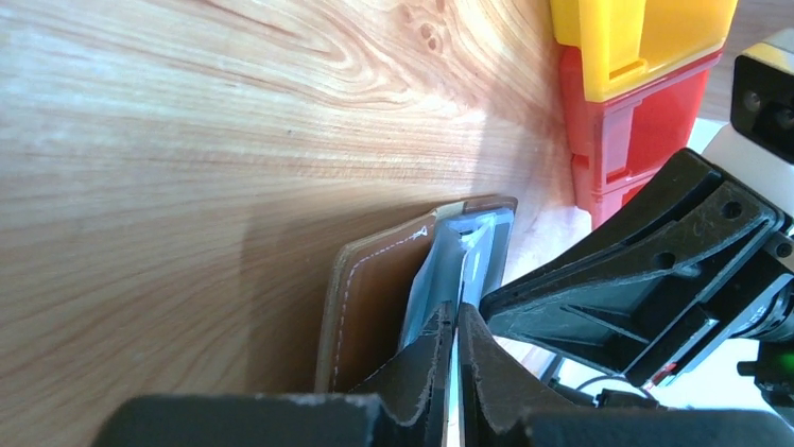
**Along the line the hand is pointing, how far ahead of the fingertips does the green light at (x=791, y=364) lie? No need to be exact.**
4 cm

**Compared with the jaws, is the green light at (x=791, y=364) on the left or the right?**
right

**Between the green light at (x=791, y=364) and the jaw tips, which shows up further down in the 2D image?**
the green light at (x=791, y=364)

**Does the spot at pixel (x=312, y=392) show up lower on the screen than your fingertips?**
yes

